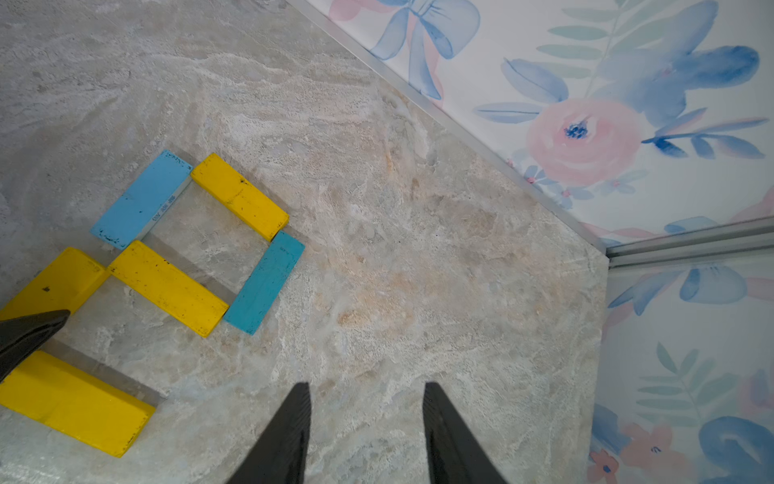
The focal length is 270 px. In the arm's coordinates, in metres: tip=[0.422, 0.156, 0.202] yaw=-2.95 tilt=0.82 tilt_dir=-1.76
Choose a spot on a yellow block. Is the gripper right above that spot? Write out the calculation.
Yellow block: at (219, 178)
Spot straight below the gripper: (300, 352)
Offset right in the image ≈ -0.089 m
Offset up in the image ≈ 0.146 m
Image right, in the arm's axes = (cos(yaw), sin(yaw)) = (cos(-2.95), sin(-2.95)) = (-0.982, -0.190)
Image up, in the arm's axes = (-sin(yaw), cos(yaw)) = (0.190, -0.982)
Move = offset right × image right + offset up × image up = -0.089 × (-0.982, -0.190) + 0.146 × (0.190, -0.982) = (0.115, -0.126) m
Target = tip + move = (0.422, 0.156) + (0.115, -0.126) = (0.537, 0.030) m
Distance to move = √(0.115² + (-0.126)²) = 0.171 m
Lined up (within 0.02 m)? 0.171 ≥ 0.02, so no
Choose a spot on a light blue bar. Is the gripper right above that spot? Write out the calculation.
Light blue bar: at (135, 212)
Spot straight below the gripper: (300, 352)
Offset right in the image ≈ -0.147 m
Offset up in the image ≈ 0.106 m
Image right, in the arm's axes = (cos(yaw), sin(yaw)) = (cos(-2.95), sin(-2.95)) = (-0.982, -0.190)
Image up, in the arm's axes = (-sin(yaw), cos(yaw)) = (0.190, -0.982)
Move = offset right × image right + offset up × image up = -0.147 × (-0.982, -0.190) + 0.106 × (0.190, -0.982) = (0.164, -0.076) m
Target = tip + move = (0.422, 0.156) + (0.164, -0.076) = (0.586, 0.080) m
Distance to move = √(0.164² + (-0.076)²) = 0.181 m
Lined up (within 0.02 m)? 0.181 ≥ 0.02, so no
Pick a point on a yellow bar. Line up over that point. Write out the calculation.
Yellow bar: at (141, 268)
Spot straight below the gripper: (300, 352)
Offset right in the image ≈ -0.134 m
Offset up in the image ≈ 0.063 m
Image right, in the arm's axes = (cos(yaw), sin(yaw)) = (cos(-2.95), sin(-2.95)) = (-0.982, -0.190)
Image up, in the arm's axes = (-sin(yaw), cos(yaw)) = (0.190, -0.982)
Move = offset right × image right + offset up × image up = -0.134 × (-0.982, -0.190) + 0.063 × (0.190, -0.982) = (0.144, -0.036) m
Target = tip + move = (0.422, 0.156) + (0.144, -0.036) = (0.566, 0.120) m
Distance to move = √(0.144² + (-0.036)²) = 0.148 m
Lined up to begin with (within 0.02 m)? 0.148 ≥ 0.02, so no
